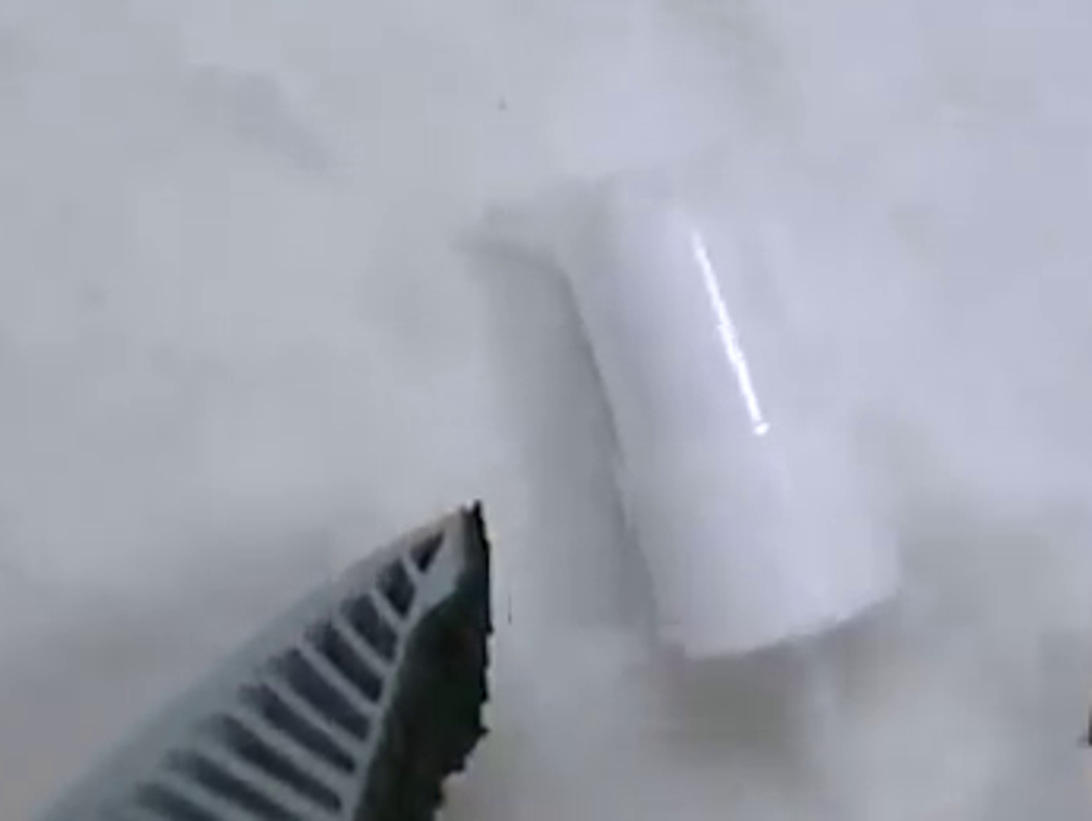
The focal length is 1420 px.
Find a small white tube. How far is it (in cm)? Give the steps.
Location: (762, 544)
Edges: (665, 195), (790, 639)
Size in the image = √((790 - 665)² + (639 - 195)²) = 461 px
Actual size ≈ 4.6 cm
Depth = focal length × actual size / size in the image = 1420 × 4.6 / 461 = 14.2 cm
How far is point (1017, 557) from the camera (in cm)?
15.3
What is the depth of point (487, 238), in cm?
15.1
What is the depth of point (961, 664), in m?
0.154
